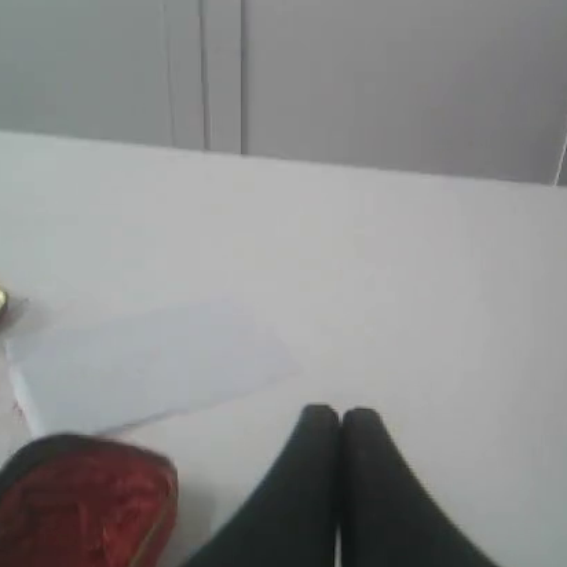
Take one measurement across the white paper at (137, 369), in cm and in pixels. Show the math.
Real size ≈ 16.1 cm
Edge pixels: (15, 392), (283, 343)
Apparent size = √((283 - 15)² + (392 - 343)²) = 272 px
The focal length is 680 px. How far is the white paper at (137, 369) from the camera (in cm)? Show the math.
Distance = focal length × real size / apparent size = 680 × 16.1 / 272 = 40.3 cm
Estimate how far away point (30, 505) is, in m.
0.310
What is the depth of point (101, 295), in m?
0.487
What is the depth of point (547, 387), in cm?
42.6
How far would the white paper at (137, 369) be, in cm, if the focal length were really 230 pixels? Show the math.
Distance = focal length × real size / apparent size = 230 × 16.1 / 272 = 13.6 cm
